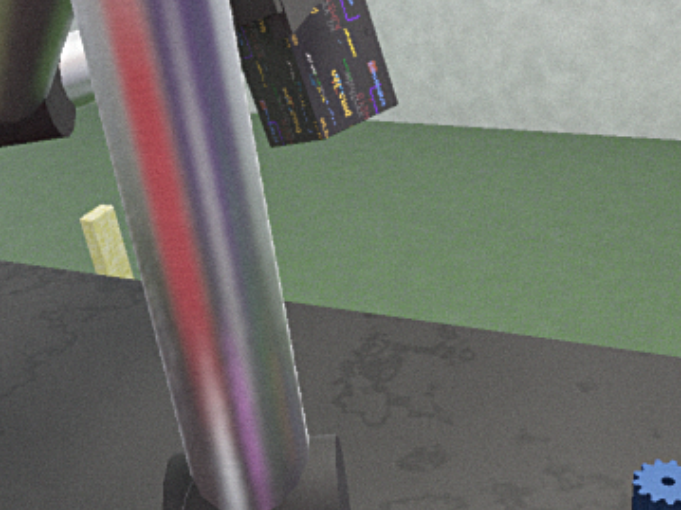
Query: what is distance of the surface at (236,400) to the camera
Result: 26.6 cm
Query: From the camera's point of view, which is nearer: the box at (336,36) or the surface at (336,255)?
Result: the box at (336,36)
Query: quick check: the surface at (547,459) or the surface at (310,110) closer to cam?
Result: the surface at (547,459)
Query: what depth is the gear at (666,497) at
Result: 41.7 cm
